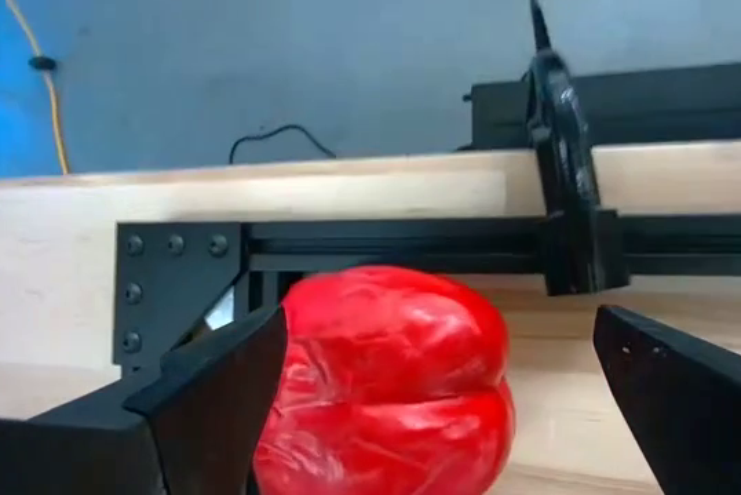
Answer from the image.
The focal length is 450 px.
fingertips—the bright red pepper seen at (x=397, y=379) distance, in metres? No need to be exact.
0.02
